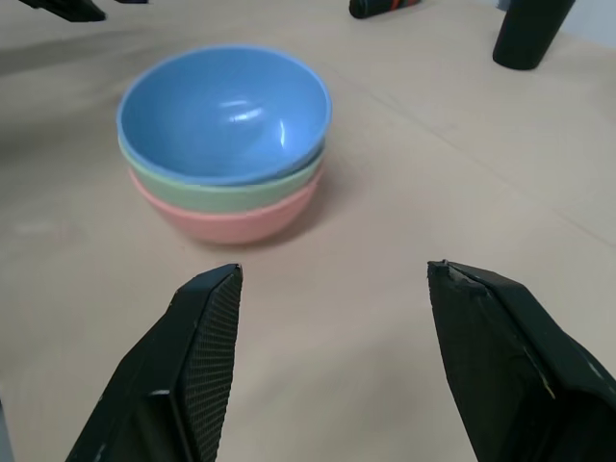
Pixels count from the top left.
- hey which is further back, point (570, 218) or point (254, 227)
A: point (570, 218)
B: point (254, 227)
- A
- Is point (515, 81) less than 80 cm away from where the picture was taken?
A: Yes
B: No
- A
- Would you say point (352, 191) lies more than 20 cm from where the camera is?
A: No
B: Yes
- B
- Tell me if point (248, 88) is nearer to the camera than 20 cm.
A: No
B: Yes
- A
